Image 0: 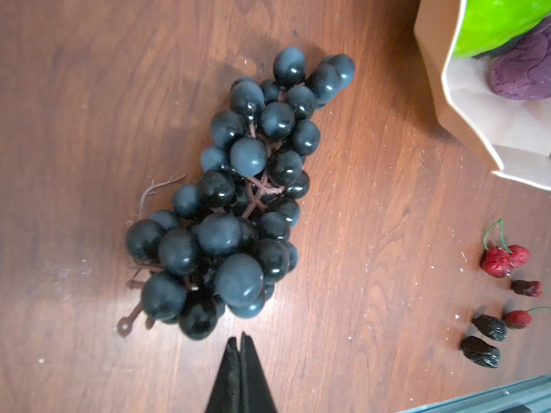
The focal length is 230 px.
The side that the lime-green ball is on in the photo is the right.
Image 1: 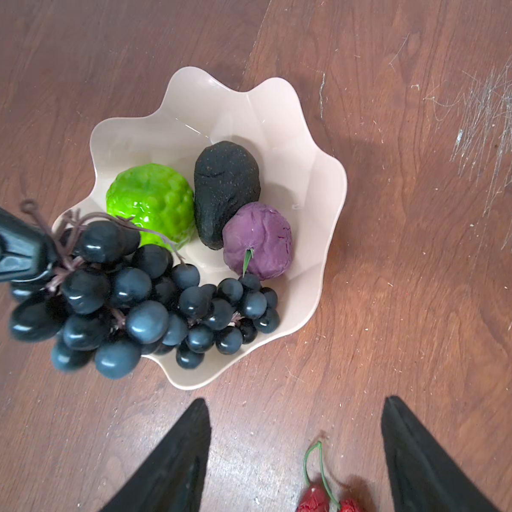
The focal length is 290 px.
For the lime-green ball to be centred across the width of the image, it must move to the right.
